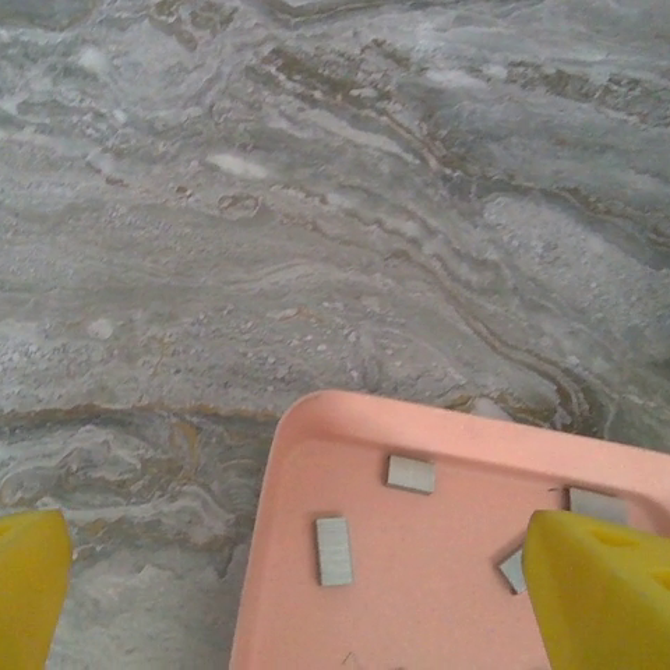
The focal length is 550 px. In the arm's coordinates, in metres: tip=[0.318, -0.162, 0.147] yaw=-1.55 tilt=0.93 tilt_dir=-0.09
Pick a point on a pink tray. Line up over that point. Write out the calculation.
Pink tray: pixel (429, 603)
Spot straight below the gripper: (252, 580)
Error right in the image: about 0.069 m
Error up in the image: about -0.007 m
Image right, in the arm's axes = (cos(yaw), sin(yaw)) = (cos(-1.55), sin(-1.55)) = (0.021, -1.000)
Image up, in the arm's axes = (-sin(yaw), cos(yaw)) = (1.000, 0.021)
Move = error right * image right + error up * image up = 0.069 * (0.021, -1.000) + (-0.007) * (1.000, 0.021) = (-0.006, -0.069) m
Goal = tip + move = (0.318, -0.162) + (-0.006, -0.069) = (0.312, -0.231) m
Length of the move = sqrt((-0.006)^2 + (-0.069)^2) = 0.069 m
Lined up before the move (within 0.02 m)? 0.069 >= 0.02, so no
